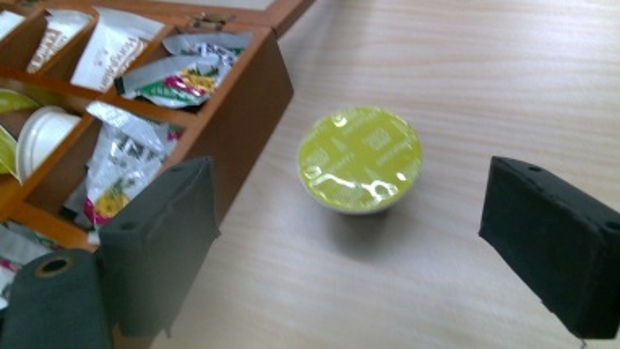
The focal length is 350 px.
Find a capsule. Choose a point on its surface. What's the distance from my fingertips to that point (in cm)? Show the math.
Where the fingertips would meet: pixel (345, 174), depth ~ 11.2 cm
Capsule: pixel (359, 158), depth ~ 14.9 cm
Forward = object depth - fingertip depth = 14.9 - 11.2 = 3.7 cm
Right of the fingertips ~ 0.9 cm
Down from the fingertips ~ -0.5 cm
Distance = sqrt(forward**2 + right**2 + down**2) = sqrt(3.7**2 + 0.9**2 + (-0.5)**2) = 3.8 cm
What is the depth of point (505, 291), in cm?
14.5
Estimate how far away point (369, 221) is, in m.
0.17
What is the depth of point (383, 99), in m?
0.21
